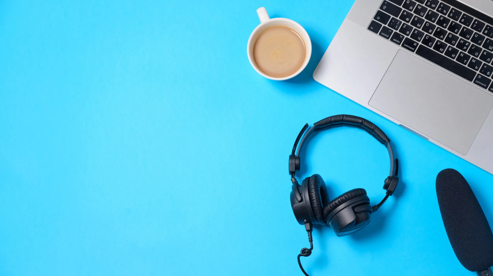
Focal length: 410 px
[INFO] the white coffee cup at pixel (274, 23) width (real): 92 mm.
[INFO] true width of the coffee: 77 mm.
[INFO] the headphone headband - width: 148 mm.
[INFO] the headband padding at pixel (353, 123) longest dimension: 112 mm.
